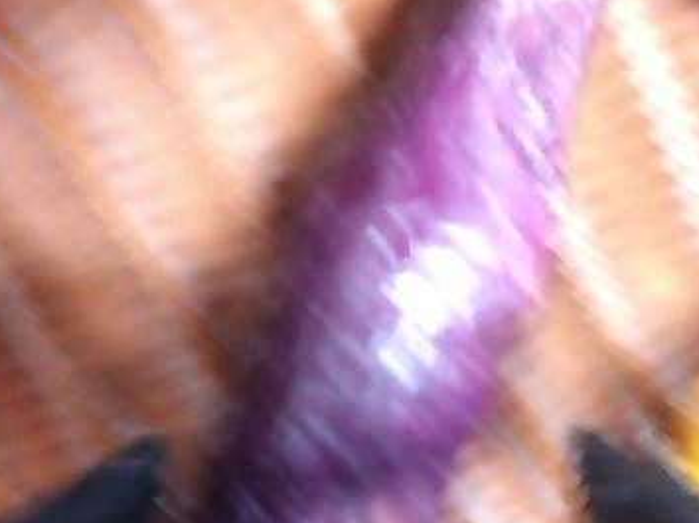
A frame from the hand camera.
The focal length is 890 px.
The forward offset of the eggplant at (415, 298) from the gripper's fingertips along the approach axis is 2.1 centimeters.
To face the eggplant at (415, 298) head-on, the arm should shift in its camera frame up.
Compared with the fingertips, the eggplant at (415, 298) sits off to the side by 0.7 centimeters to the right.
